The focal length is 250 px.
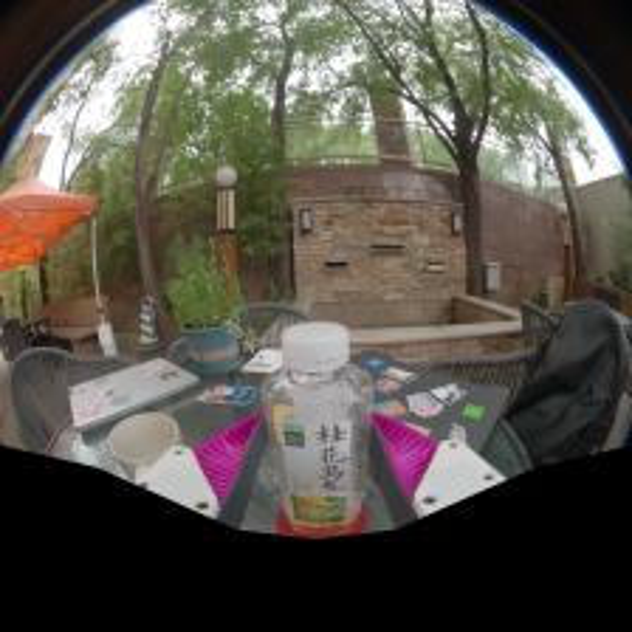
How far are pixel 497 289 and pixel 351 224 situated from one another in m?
2.286

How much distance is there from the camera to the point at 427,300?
3.038 meters

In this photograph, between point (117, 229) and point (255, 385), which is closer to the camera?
point (255, 385)

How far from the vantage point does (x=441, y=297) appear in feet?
10.192

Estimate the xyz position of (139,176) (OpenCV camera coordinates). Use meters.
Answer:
(-2.344, -1.822, 2.168)

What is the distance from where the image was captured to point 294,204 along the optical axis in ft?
10.094

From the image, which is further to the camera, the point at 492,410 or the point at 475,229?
the point at 475,229

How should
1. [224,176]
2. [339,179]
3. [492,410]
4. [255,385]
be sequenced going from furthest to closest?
[339,179] → [224,176] → [255,385] → [492,410]

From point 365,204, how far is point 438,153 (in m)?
1.489

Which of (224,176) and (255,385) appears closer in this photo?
(255,385)

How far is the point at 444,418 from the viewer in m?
0.277

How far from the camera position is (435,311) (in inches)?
119.26

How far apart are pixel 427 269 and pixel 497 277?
43.46 inches

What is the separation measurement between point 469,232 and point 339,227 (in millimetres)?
1833

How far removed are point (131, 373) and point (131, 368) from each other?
48 mm

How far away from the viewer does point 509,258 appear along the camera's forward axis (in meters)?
2.684

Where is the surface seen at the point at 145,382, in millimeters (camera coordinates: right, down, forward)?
(-380, 149, 429)

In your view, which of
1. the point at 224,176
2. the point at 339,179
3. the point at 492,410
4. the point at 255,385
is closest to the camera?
the point at 492,410

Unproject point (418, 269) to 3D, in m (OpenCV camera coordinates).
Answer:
(1.360, -0.606, 3.079)

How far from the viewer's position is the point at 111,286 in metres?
2.862

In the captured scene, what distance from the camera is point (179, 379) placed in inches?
18.12

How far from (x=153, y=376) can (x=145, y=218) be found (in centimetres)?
306.6

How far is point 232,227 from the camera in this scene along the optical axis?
233.4 cm
